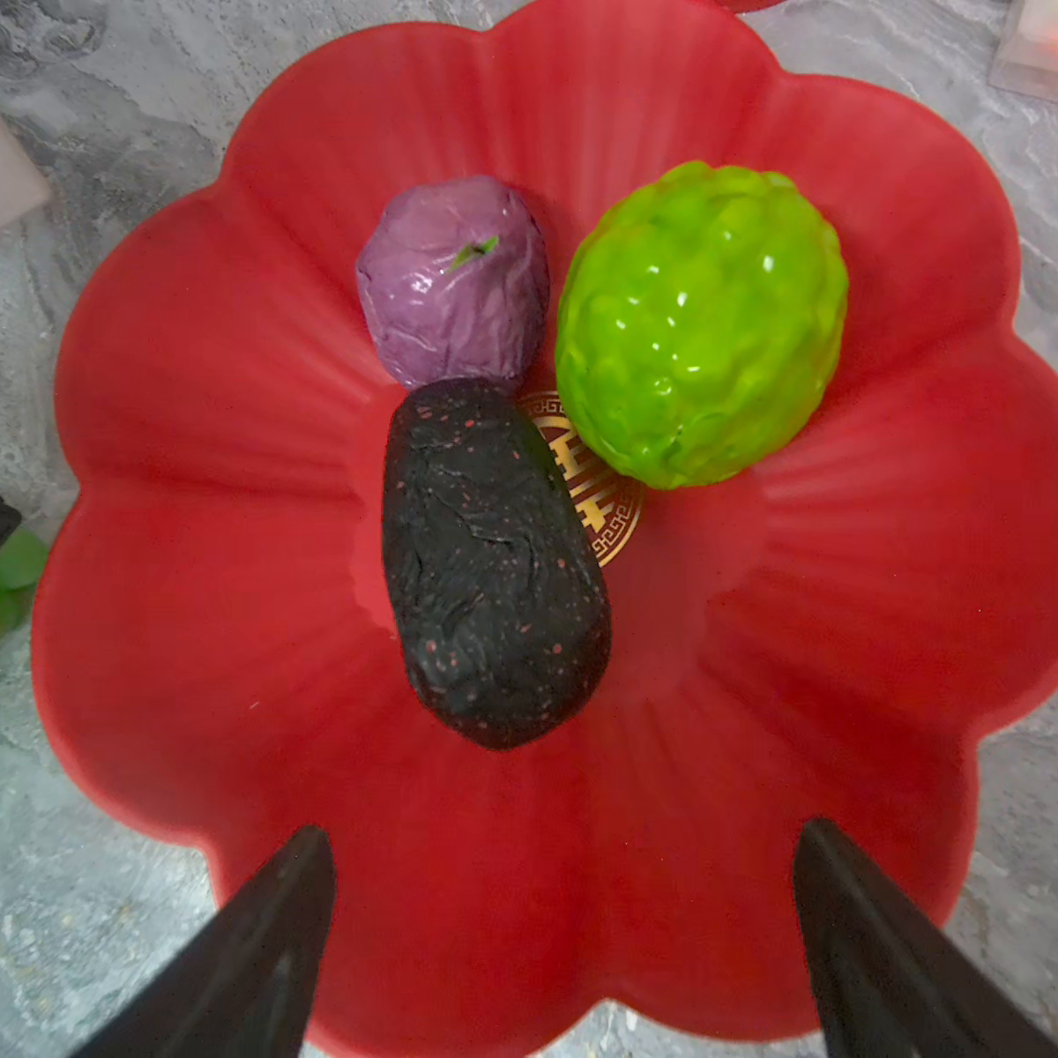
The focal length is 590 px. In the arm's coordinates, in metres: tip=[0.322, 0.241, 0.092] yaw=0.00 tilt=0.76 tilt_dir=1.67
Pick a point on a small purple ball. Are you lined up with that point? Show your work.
Small purple ball: pixel (455, 279)
Spot straight below the gripper: (572, 801)
Offset right in the picture ~ -0.026 m
Offset up in the picture ~ 0.118 m
Picture right, in the arm's axes = (cos(yaw), sin(yaw)) = (cos(0.00), sin(0.00)) = (1.000, 0.000)
Picture up, in the arm's axes = (-sin(yaw), cos(yaw)) = (0.000, 1.000)
Move = offset right * picture right + offset up * picture up = -0.026 * (1.000, 0.000) + 0.118 * (0.000, 1.000) = (-0.026, 0.118) m
Target = tip + move = (0.322, 0.241) + (-0.026, 0.118) = (0.296, 0.359) m
Length of the move = sqrt((-0.026)**2 + 0.118**2) = 0.121 m
Lined up (within 0.02 m)? 0.121 >= 0.02, so no
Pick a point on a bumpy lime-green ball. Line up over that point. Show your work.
Bumpy lime-green ball: pixel (702, 324)
Spot straight below the gripper: (572, 801)
Offset right in the picture ~ 0.032 m
Offset up in the picture ~ 0.094 m
Picture right, in the arm's axes = (cos(yaw), sin(yaw)) = (cos(0.00), sin(0.00)) = (1.000, 0.000)
Picture up, in the arm's axes = (-sin(yaw), cos(yaw)) = (0.000, 1.000)
Move = offset right * picture right + offset up * picture up = 0.032 * (1.000, 0.000) + 0.094 * (0.000, 1.000) = (0.032, 0.094) m
Target = tip + move = (0.322, 0.241) + (0.032, 0.094) = (0.354, 0.335) m
Length of the move = sqrt(0.032**2 + 0.094**2) = 0.099 m
Lined up to begin with (within 0.02 m)? 0.099 >= 0.02, so no
